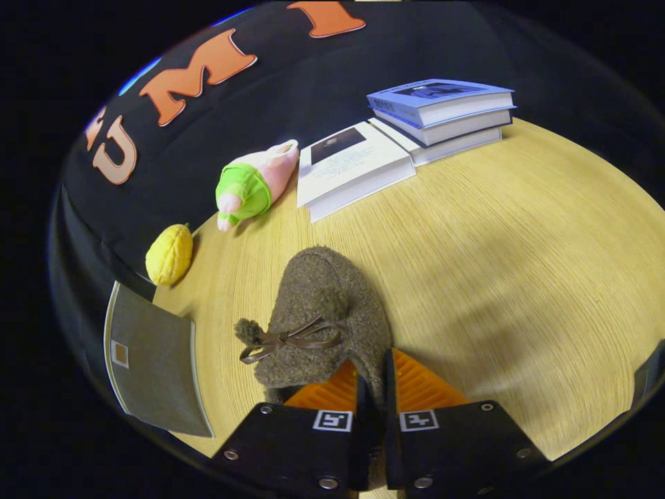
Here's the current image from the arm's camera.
Point (440, 391) is how far from the camera?
7.7 cm.

Give me the depth of the shoe at (323, 319).
13.1 cm.

Compare point (262, 314) with point (521, 362): which one is closer to the camera?
Point (521, 362).

i need the depth for the table at (517, 263)
13.5 cm.

From this vantage point, how far off is point (382, 154)?
27.9 cm.

Which is nearer to the camera, would you say: point (355, 397) or point (308, 296)?
Point (355, 397).

Determine the distance from the table at (517, 263) to the shoe at (323, 319).
15.4 cm.

What's the camera depth reading for point (404, 383)?
9.1 cm.

